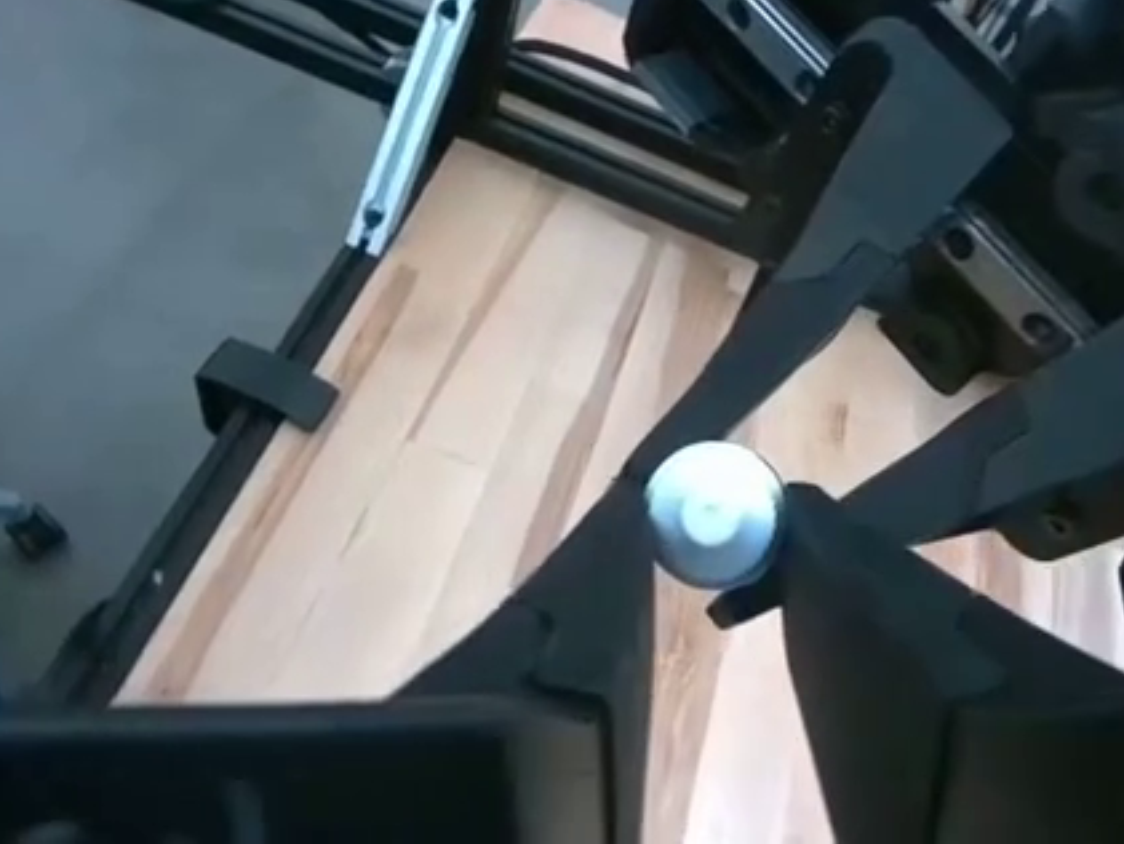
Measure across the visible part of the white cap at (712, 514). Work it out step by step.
True size ~ 1.7 cm
Opposite edges: (712, 442), (712, 588)
Apparent size = 588 - 442 = 146 px
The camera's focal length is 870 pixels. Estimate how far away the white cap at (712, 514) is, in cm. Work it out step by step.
Distance = focal length * true size / apparent size = 870 * 1.7 / 146 = 10.1 cm
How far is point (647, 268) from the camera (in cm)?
52.4
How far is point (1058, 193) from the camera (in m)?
0.148
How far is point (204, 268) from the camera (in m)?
1.373
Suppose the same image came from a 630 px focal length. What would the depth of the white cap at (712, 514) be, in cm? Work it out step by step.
Distance = focal length * true size / apparent size = 630 * 1.7 / 146 = 7.3 cm
